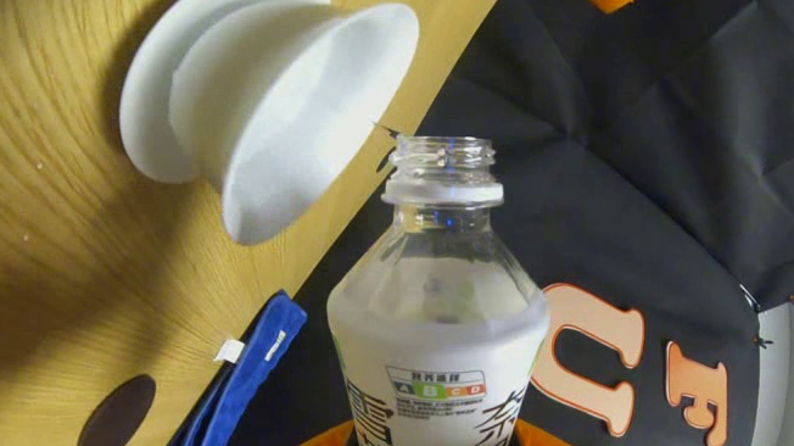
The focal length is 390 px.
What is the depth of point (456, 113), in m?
0.77
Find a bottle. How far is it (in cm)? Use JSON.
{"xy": [439, 352], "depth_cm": 7.8}
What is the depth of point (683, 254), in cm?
86.3
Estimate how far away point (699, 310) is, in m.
0.87
